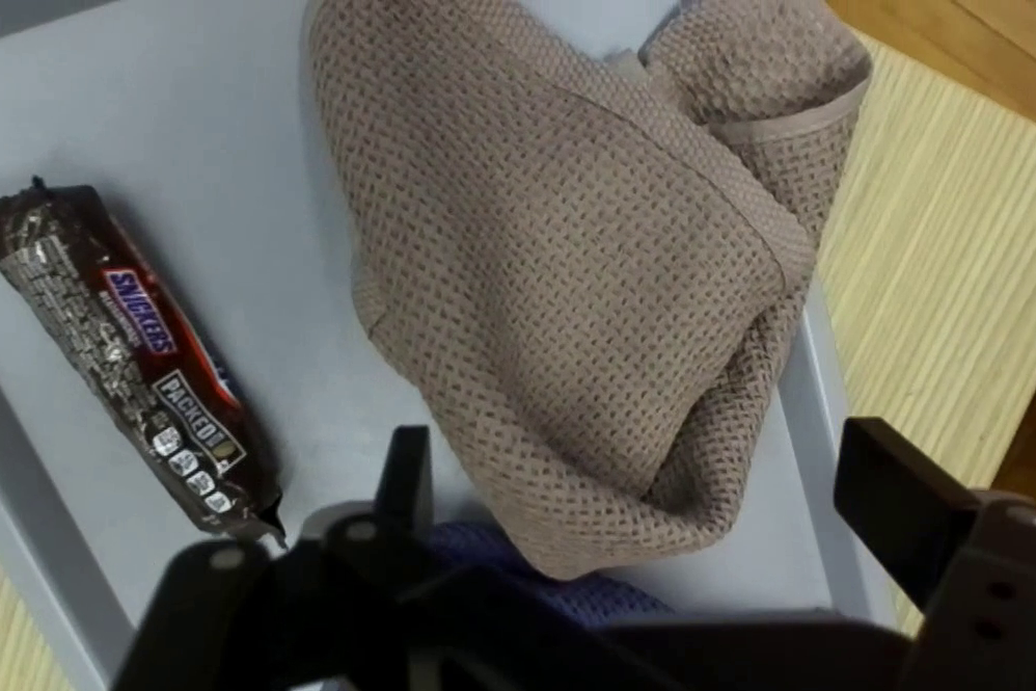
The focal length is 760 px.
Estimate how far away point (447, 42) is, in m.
0.250
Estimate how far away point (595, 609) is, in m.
0.279
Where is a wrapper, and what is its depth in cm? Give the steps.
Position in the image: (133, 363)
Edge pixels: (97, 394), (190, 323)
Span in the image = √((190 - 97)² + (394 - 323)²) = 117 px
True span ≈ 3.5 cm
Depth = focal length × true span / span in the image = 760 × 3.5 / 117 = 22.7 cm
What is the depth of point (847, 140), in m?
0.256
